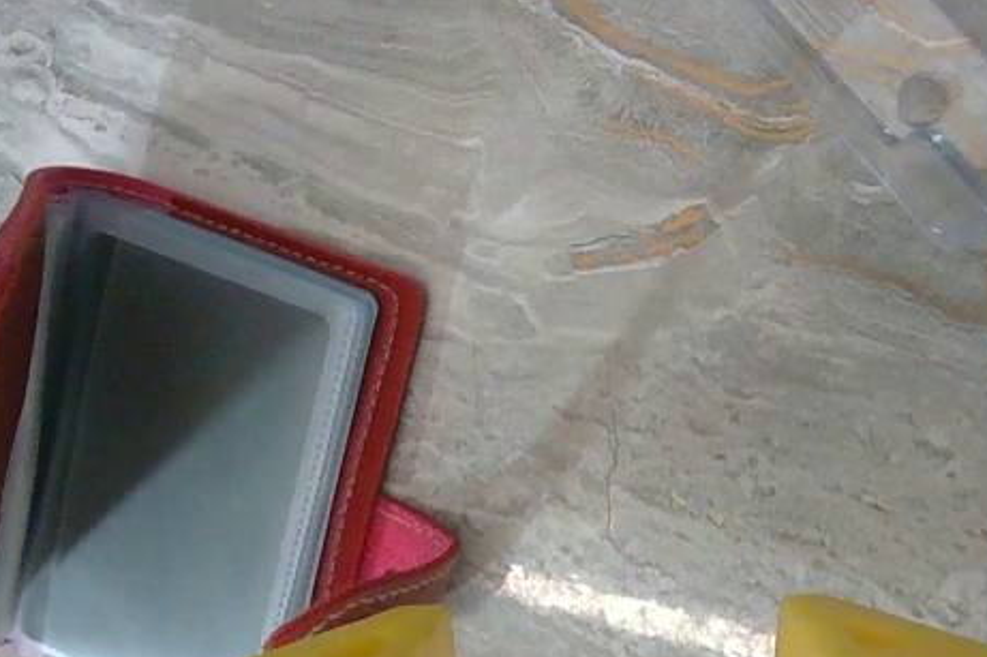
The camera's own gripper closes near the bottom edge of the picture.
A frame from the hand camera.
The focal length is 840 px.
[request] How far do the fingertips need to slide left or right to match up with the wallet?
[reply] Left by 9 centimeters.
[request] Which lies nearer to the arm's fingertips, the marble or the red card holder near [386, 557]?
[reply] The marble.
